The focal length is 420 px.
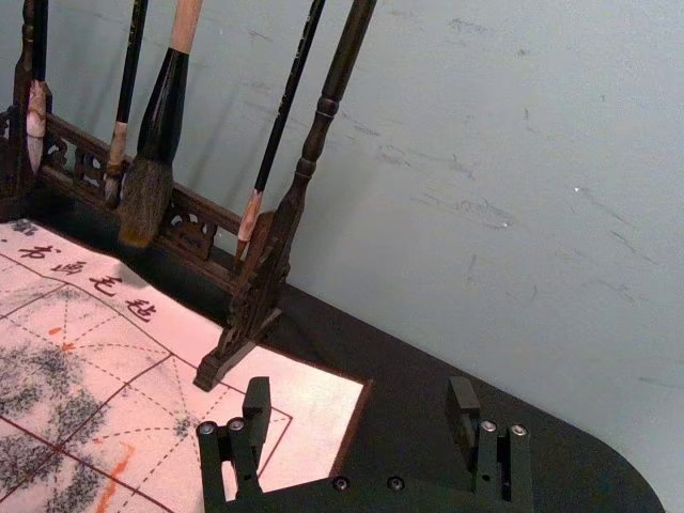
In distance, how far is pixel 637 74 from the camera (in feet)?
1.020

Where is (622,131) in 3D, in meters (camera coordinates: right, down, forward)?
(0.221, -0.097, 0.325)

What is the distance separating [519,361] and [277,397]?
9.57 inches

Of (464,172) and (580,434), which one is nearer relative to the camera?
(464,172)

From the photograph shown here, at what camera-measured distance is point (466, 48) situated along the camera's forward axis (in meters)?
0.337

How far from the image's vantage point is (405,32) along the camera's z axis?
1.133ft

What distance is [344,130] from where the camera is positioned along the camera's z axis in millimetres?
385

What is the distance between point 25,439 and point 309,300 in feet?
0.844

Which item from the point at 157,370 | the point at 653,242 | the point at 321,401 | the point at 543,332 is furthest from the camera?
the point at 543,332

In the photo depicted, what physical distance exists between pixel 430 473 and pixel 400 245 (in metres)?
0.196

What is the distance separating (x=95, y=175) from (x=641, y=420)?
0.534 meters

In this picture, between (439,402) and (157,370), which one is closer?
(157,370)

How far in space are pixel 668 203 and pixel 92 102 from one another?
0.564m

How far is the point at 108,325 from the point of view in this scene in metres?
0.300

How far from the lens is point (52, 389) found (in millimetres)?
249

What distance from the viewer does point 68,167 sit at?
16.75 inches

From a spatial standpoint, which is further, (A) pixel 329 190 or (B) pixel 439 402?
(A) pixel 329 190

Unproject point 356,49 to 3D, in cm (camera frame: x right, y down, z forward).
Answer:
(1.0, -11.8, 23.8)

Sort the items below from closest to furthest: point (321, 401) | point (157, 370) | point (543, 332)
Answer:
1. point (157, 370)
2. point (321, 401)
3. point (543, 332)

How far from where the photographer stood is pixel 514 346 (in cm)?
40.4

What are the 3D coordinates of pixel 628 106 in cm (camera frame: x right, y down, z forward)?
(22.2, -11.5, 31.9)

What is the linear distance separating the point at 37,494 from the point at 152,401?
2.81 inches

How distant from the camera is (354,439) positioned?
29.7cm
